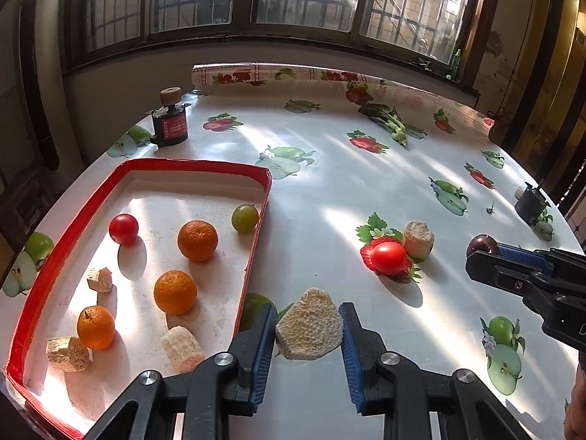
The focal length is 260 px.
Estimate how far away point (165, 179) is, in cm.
28.4
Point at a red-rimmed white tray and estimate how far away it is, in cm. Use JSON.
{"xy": [167, 193], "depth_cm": 27.3}
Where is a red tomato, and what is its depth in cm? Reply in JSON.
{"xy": [388, 255], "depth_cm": 22.7}
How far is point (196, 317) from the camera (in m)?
0.184
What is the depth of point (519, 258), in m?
0.130
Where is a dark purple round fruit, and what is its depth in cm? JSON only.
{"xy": [483, 242], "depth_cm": 14.3}
